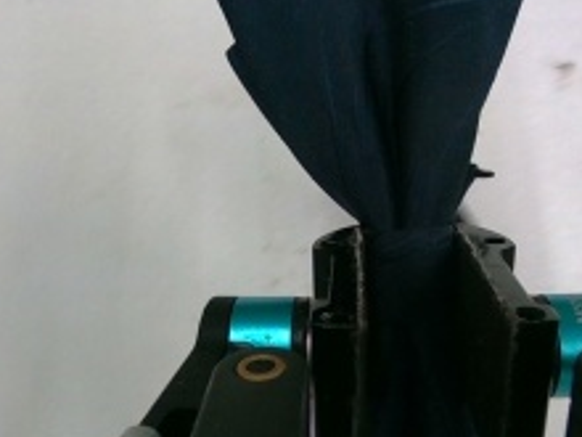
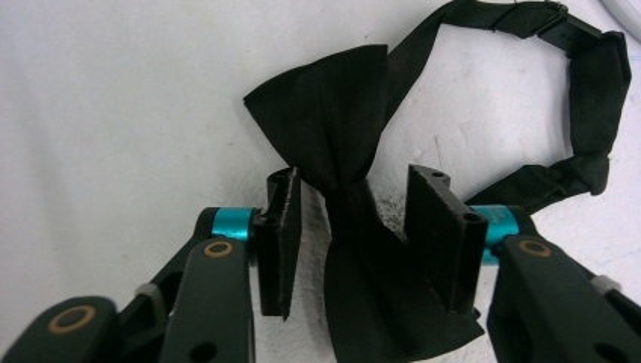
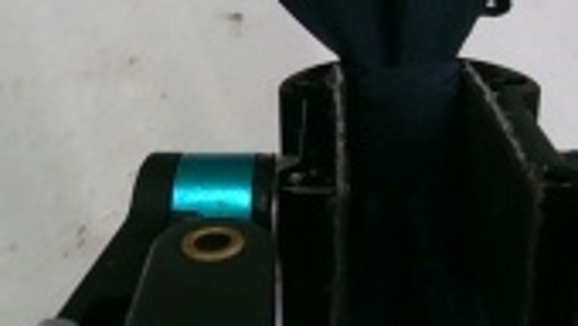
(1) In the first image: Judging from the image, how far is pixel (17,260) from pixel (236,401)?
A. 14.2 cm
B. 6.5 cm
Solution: A. 14.2 cm
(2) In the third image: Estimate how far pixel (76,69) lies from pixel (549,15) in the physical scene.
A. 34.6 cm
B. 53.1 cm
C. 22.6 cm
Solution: C. 22.6 cm
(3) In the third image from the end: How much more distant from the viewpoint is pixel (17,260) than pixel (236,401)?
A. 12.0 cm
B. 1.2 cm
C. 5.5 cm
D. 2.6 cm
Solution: A. 12.0 cm
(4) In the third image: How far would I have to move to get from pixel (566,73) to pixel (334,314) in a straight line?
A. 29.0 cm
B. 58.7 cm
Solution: A. 29.0 cm
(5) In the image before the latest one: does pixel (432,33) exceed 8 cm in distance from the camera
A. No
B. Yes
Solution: B. Yes
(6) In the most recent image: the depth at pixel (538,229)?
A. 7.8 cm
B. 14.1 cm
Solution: A. 7.8 cm
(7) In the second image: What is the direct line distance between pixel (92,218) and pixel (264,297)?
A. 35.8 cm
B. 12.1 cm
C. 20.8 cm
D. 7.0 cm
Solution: D. 7.0 cm
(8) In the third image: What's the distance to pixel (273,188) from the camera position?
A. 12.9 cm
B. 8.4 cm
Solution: B. 8.4 cm
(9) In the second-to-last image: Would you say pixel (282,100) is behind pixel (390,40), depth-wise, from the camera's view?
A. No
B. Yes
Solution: A. No
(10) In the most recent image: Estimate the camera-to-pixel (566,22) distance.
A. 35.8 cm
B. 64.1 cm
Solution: A. 35.8 cm
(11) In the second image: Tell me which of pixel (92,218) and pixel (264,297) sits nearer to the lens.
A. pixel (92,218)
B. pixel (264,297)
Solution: B. pixel (264,297)
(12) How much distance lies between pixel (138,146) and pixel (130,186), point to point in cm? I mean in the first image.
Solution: 1.5 cm.
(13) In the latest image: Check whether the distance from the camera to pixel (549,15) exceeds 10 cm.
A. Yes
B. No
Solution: A. Yes
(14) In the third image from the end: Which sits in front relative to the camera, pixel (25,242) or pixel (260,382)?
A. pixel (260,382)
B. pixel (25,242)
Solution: A. pixel (260,382)
